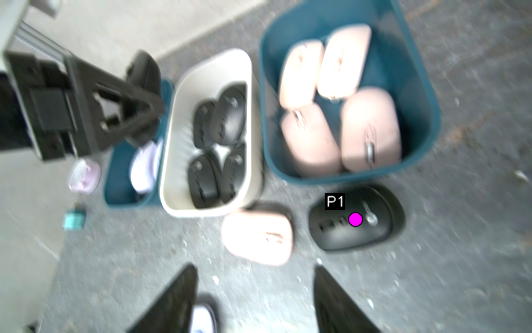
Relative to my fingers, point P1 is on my right.
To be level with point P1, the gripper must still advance 9.1 cm.
